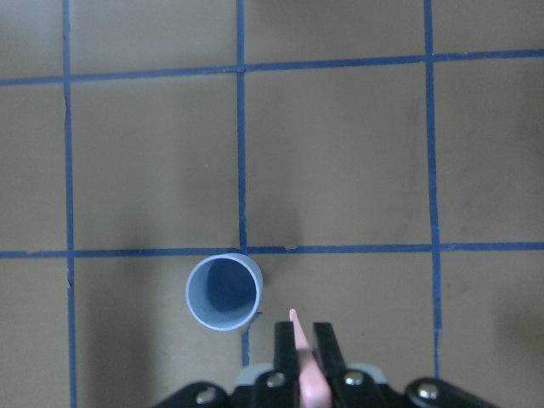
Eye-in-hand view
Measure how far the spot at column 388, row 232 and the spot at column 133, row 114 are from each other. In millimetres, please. roughly 370 millimetres
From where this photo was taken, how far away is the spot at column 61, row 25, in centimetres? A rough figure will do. roughly 54 centimetres
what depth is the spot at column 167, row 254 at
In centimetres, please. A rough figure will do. roughly 53 centimetres
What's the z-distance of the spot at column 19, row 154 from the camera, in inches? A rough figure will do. roughly 22 inches
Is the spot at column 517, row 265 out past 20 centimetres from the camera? yep
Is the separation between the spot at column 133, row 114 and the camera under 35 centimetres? nope
